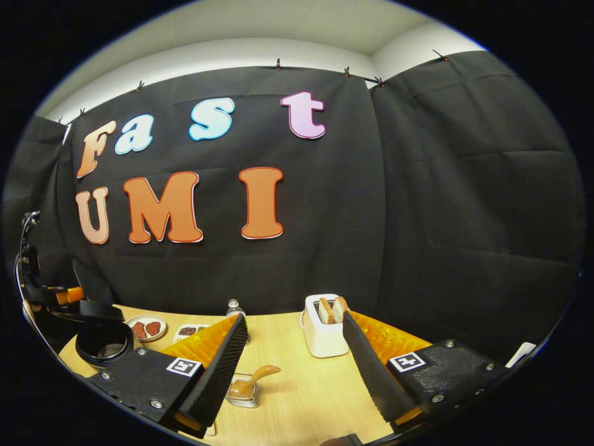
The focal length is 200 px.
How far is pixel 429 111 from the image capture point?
550 millimetres

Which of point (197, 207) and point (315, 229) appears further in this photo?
point (315, 229)

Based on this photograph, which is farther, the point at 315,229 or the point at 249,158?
the point at 315,229

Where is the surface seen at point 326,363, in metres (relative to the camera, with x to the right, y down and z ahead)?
(0.094, 0.475, 0.448)

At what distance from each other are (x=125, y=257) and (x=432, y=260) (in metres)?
1.327

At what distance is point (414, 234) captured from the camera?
0.705m

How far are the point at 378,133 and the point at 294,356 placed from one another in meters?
1.104

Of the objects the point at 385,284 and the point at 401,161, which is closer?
the point at 401,161

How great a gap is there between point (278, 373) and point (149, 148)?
106.1cm

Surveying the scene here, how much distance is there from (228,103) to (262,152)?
320 millimetres

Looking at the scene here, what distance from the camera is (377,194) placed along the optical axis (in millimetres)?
843

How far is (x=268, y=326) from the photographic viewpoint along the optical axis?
0.683 metres

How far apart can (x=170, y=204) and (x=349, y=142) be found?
81.9 cm

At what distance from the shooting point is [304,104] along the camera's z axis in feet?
2.410

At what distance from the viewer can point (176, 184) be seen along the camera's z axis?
0.669 meters

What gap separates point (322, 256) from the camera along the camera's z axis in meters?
0.833

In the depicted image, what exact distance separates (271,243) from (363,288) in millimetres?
520

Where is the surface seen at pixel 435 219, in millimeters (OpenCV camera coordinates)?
(522, -18, 611)

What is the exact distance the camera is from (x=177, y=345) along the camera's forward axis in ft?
0.259

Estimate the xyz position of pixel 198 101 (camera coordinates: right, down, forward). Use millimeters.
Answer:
(-426, -618, 639)

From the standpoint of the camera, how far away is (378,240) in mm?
870
